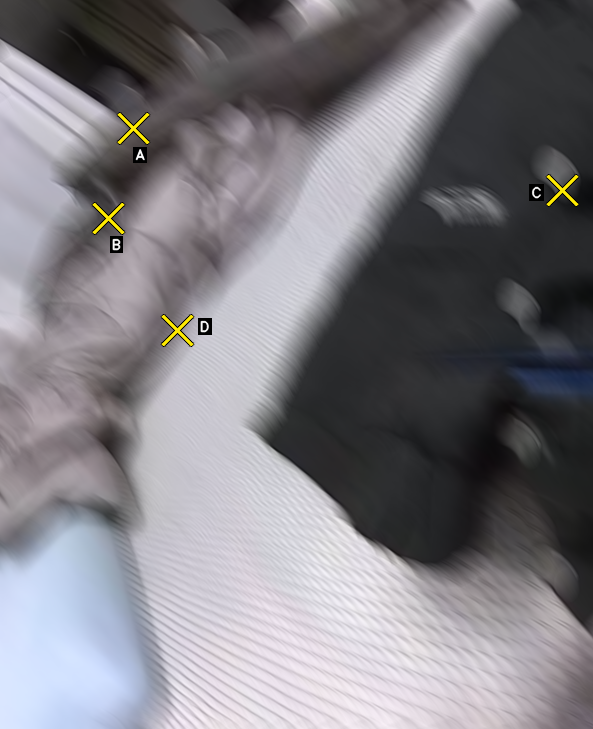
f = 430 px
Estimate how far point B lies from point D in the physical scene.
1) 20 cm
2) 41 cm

2

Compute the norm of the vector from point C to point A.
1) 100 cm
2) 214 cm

1

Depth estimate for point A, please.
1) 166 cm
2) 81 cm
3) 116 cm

2

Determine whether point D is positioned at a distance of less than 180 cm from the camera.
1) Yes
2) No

1

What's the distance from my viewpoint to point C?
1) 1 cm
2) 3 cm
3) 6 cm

3

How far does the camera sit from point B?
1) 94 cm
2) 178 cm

1

